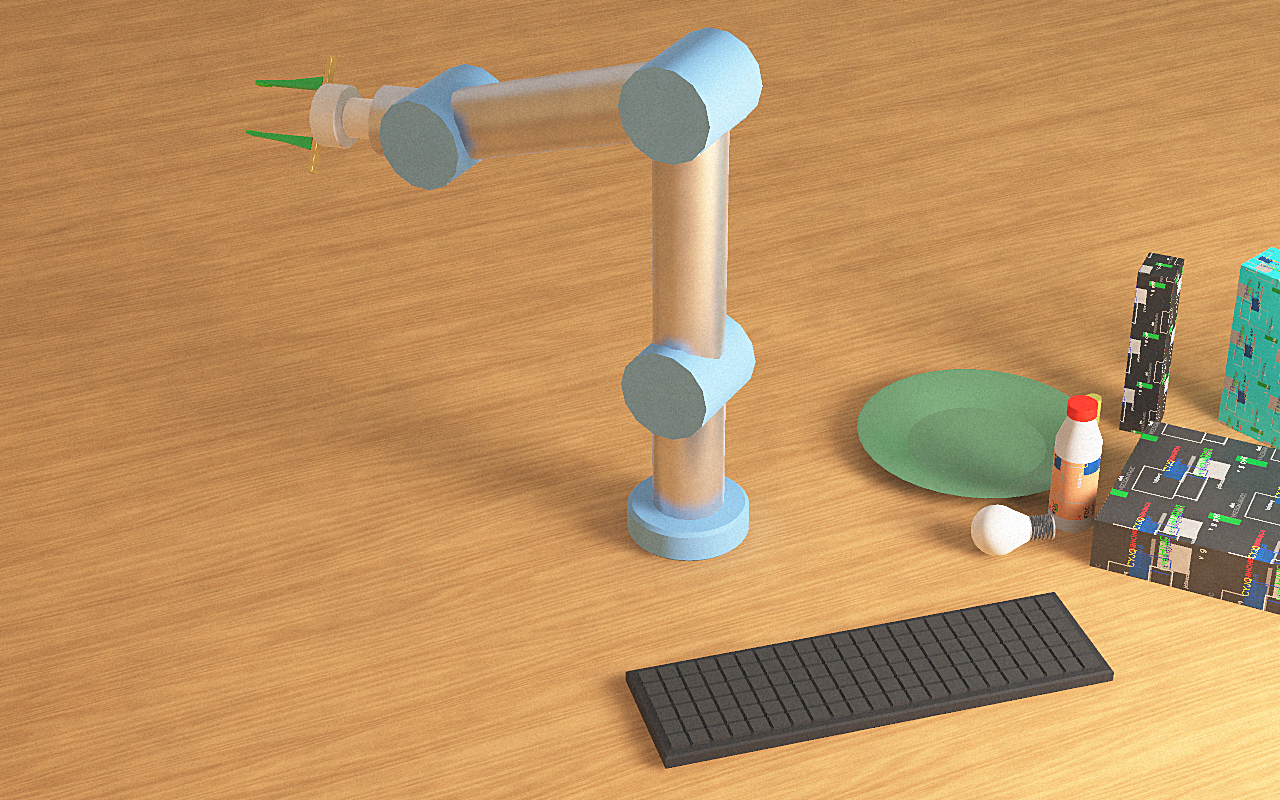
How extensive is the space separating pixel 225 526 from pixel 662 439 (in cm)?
46.7

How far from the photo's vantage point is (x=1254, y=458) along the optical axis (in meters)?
2.374

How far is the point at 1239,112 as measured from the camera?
321.8 centimetres

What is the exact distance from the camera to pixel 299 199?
3.015m

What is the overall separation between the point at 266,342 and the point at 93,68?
870 mm

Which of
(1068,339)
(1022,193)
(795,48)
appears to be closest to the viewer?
(1068,339)

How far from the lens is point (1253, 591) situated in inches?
88.35

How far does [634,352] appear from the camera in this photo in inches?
105.39

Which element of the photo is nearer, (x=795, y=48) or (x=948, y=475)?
(x=948, y=475)

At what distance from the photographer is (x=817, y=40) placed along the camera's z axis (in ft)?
11.299

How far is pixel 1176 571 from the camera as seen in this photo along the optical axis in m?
2.272

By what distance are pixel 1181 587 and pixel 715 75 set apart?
69.2 centimetres

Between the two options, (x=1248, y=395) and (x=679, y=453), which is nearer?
(x=679, y=453)

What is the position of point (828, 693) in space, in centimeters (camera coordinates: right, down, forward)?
(17.2, 26.8, 212.2)

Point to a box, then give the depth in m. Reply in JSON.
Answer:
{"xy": [1151, 341], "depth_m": 2.458}

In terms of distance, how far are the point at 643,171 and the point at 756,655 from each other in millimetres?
1057

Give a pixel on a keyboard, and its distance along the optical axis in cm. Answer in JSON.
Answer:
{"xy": [863, 678], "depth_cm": 214.0}

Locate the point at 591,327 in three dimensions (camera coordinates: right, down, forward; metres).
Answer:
(-0.057, -0.085, 2.727)

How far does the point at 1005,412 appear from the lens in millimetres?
2553
